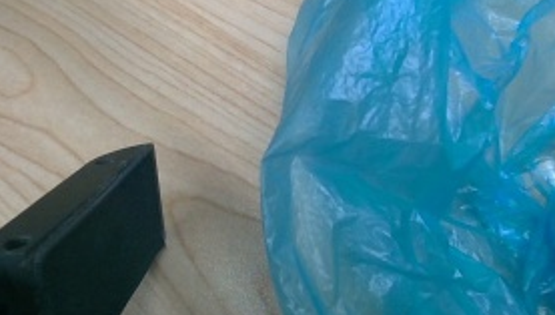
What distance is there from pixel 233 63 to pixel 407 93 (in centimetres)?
5.2

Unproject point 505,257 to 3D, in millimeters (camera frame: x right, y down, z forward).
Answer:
(44, 19, 80)

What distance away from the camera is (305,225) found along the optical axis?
0.080 m

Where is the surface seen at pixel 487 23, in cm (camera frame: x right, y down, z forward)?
(5.0, -3.2, 9.6)

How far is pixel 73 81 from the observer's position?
124 millimetres

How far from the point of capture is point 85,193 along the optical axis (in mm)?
70

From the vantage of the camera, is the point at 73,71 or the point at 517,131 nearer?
the point at 517,131

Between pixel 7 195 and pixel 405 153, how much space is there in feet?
0.312

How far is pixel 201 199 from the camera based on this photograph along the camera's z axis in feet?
0.352

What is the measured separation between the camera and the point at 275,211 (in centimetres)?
8.4

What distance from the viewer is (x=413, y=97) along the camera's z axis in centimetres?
8.8

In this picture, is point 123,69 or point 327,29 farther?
point 123,69

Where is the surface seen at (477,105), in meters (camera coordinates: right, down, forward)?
(0.044, -0.011, 0.090)

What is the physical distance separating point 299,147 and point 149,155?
0.028m

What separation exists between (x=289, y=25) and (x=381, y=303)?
0.263 feet

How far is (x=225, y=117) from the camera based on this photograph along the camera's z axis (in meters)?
0.115

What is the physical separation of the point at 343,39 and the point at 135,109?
60 mm

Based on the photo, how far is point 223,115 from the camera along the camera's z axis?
0.115 m

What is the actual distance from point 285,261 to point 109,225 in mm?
30

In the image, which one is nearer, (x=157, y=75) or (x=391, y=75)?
(x=391, y=75)

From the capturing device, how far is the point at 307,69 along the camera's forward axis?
93mm
